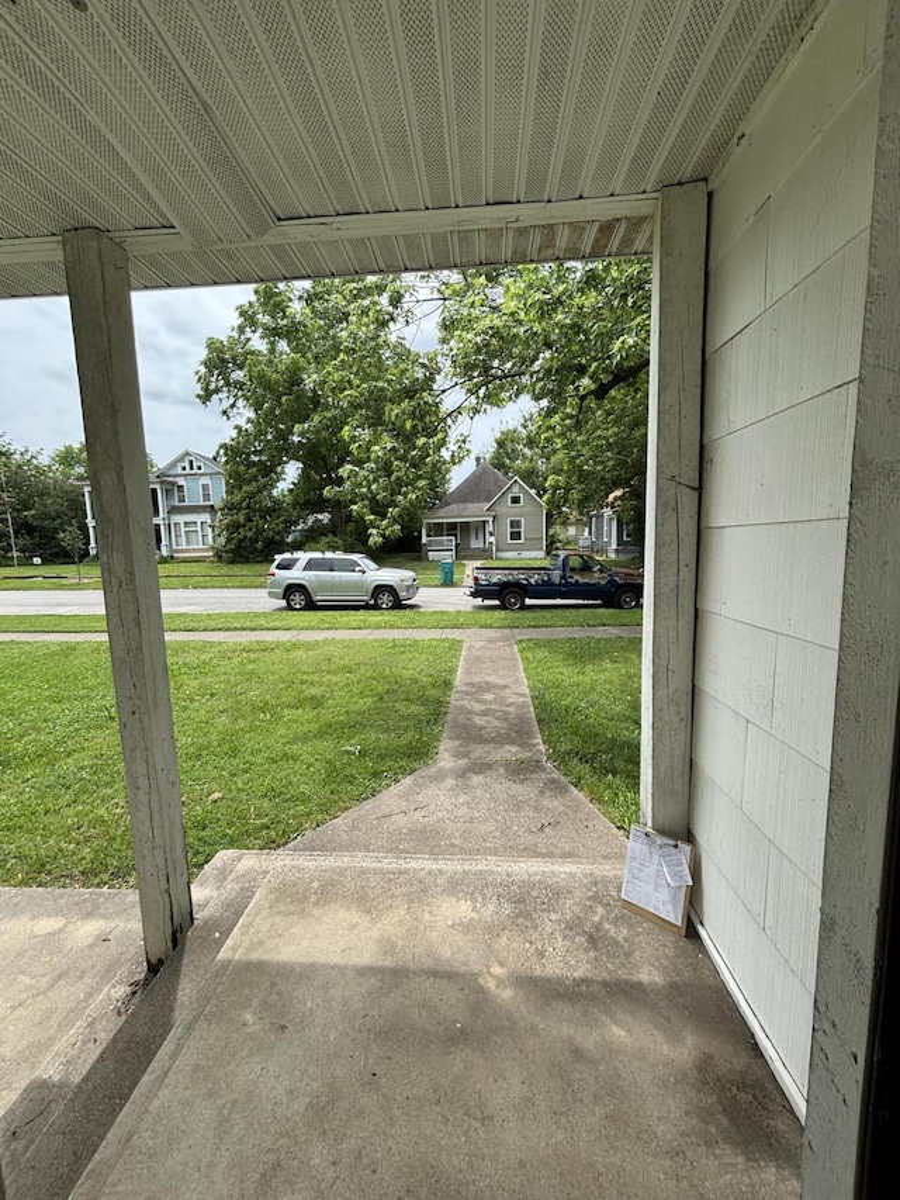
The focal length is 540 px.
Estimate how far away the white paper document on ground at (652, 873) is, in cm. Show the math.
Opposite edges: (634, 825), (684, 934)
Actual size ≈ 45.4 cm
Size in the image = √((684 - 634)² + (934 - 825)²) = 120 px
Depth = focal length · actual size / size in the image = 540 · 45.4 / 120 = 204.3 cm
